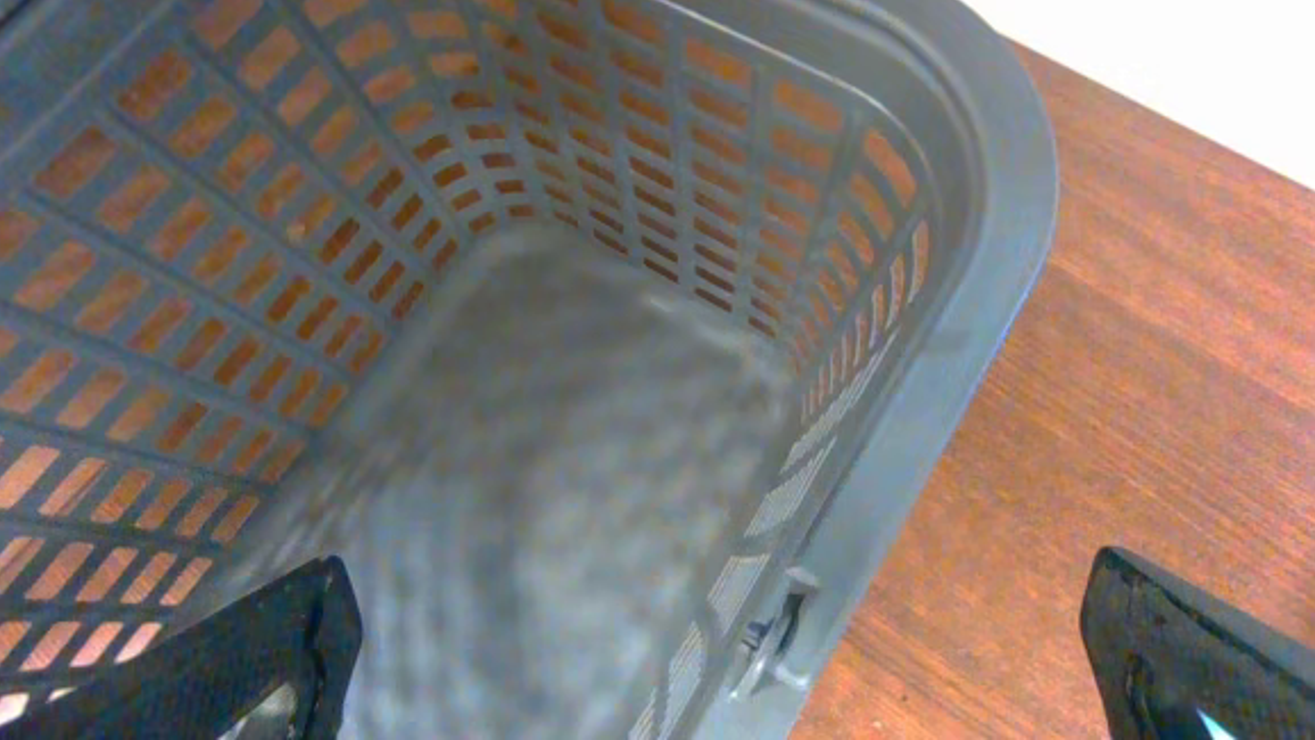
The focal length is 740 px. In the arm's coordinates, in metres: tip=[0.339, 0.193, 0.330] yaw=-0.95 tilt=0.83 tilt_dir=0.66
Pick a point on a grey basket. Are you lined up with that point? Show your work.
Grey basket: at (317, 99)
Going straight down, the gripper lands at: (732, 604)
Offset right in the picture ≈ -0.196 m
Offset up in the picture ≈ 0.216 m
Picture right, in the arm's axes = (cos(yaw), sin(yaw)) = (cos(-0.95), sin(-0.95)) = (0.582, -0.813)
Picture up, in the arm's axes = (-sin(yaw), cos(yaw)) = (0.813, 0.582)
Move = offset right × picture right + offset up × picture up = -0.196 × (0.582, -0.813) + 0.216 × (0.813, 0.582) = (0.062, 0.285) m
Goal = tip + move = (0.339, 0.193) + (0.062, 0.285) = (0.401, 0.478) m
Distance to move = √(0.062² + 0.285²) = 0.292 m
Lined up (within 0.02 m)? 0.292 ≥ 0.02, so no
